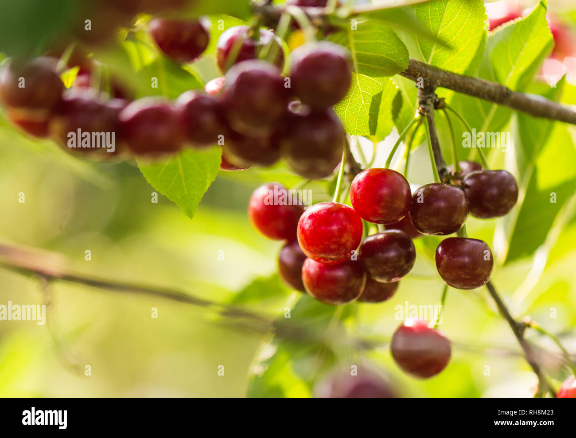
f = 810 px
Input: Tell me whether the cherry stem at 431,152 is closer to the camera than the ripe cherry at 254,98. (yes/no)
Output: no
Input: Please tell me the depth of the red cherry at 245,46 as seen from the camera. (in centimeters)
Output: 24.2 centimeters.
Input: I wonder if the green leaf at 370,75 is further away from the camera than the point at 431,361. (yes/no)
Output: no
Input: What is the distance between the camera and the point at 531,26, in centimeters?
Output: It's about 34.3 centimeters away.
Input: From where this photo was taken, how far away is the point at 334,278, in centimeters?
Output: Roughly 29.2 centimeters.
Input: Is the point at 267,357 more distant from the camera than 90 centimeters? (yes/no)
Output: no
